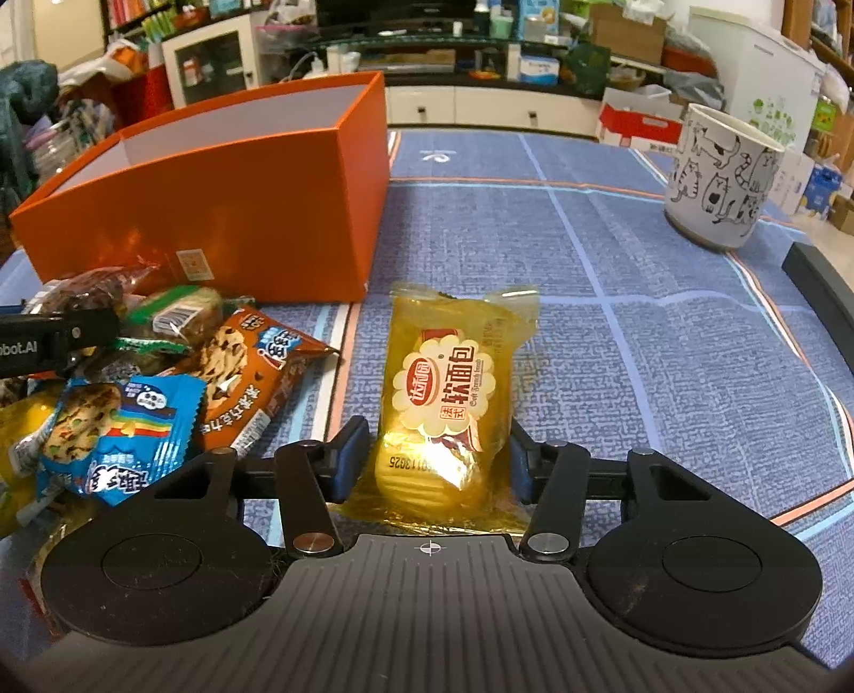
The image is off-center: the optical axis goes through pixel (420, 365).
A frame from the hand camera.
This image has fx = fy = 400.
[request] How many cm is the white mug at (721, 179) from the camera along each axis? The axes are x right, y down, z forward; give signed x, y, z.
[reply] (22.0, -11.9, 23.1)
